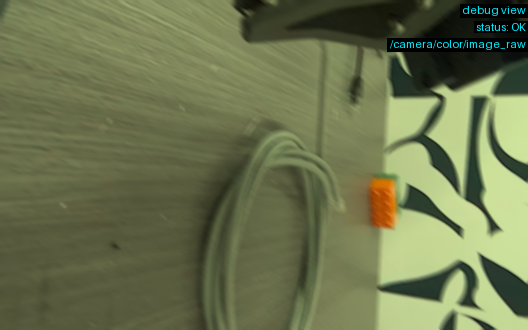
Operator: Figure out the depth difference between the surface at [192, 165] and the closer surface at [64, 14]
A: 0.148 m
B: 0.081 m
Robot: B
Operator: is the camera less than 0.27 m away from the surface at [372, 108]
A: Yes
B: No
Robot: B
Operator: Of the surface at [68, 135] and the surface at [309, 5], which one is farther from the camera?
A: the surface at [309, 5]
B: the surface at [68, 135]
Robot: B
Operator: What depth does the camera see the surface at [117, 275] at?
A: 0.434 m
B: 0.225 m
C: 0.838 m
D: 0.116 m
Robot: B
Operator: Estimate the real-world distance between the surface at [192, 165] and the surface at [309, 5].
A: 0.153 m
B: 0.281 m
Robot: A
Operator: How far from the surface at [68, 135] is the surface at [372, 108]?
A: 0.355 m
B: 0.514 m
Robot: B
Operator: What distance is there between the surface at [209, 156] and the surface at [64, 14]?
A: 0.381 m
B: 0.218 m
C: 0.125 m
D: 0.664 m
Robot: C
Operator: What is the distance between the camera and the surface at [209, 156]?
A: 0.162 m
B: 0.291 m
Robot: B
